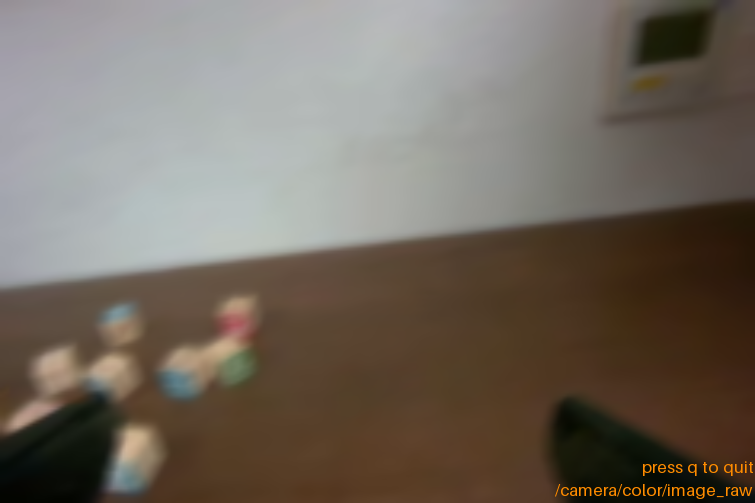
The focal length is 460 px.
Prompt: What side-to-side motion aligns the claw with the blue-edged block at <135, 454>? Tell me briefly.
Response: Should be 141 millimetres left.

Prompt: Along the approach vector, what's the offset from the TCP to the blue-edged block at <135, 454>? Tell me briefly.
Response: I'd say 158 millimetres.

